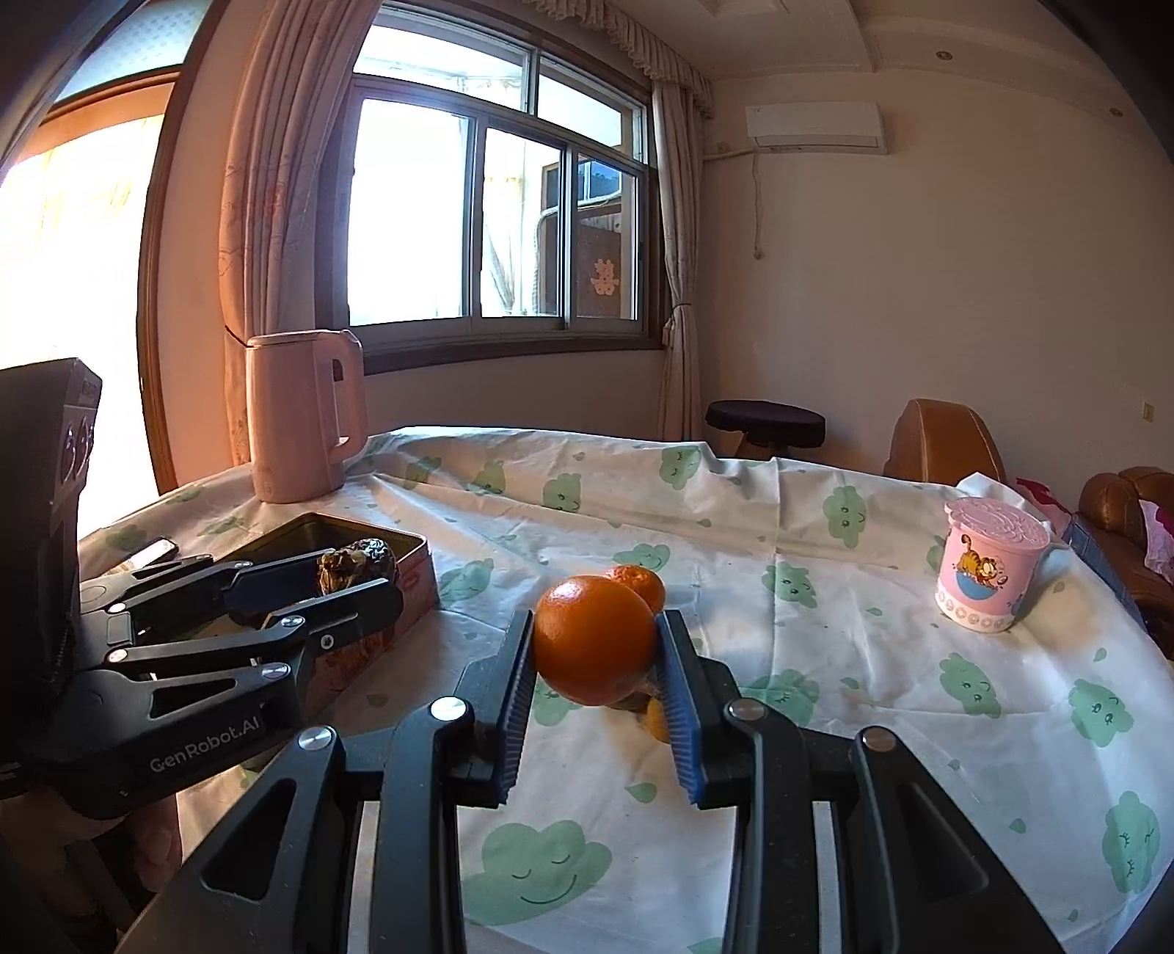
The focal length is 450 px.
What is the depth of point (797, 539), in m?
0.379
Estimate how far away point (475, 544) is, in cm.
38.3
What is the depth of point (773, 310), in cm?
219.8
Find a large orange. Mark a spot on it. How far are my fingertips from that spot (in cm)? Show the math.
Where the fingertips would meet: pixel (595, 629), depth: about 12.9 cm
Large orange: pixel (591, 637), depth: about 10.4 cm
Ahead = object depth - fingertip depth = 10.4 - 12.9 = -2.5 cm
Right of the fingertips: about -0.1 cm
Down from the fingertips: about -0.5 cm
Distance = sqrt(ahead^2 + right^2 + down^2) = sqrt((-2.5)^2 + (-0.1)^2 + (-0.5)^2) = 2.6 cm
